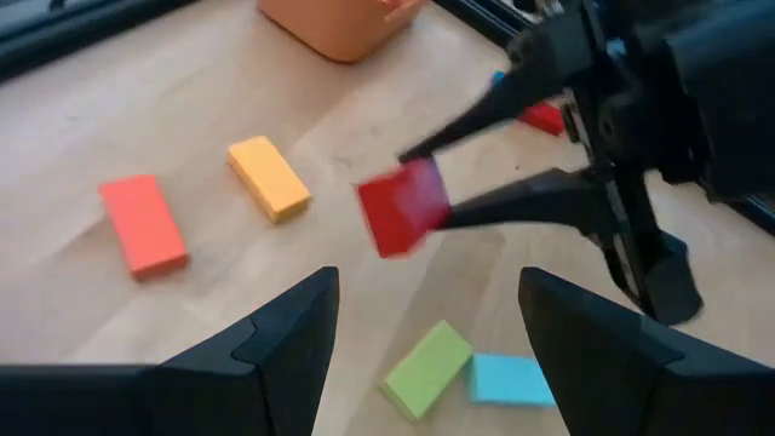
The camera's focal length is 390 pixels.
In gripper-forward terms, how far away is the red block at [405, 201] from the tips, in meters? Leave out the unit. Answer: 0.051
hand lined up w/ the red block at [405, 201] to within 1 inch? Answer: yes
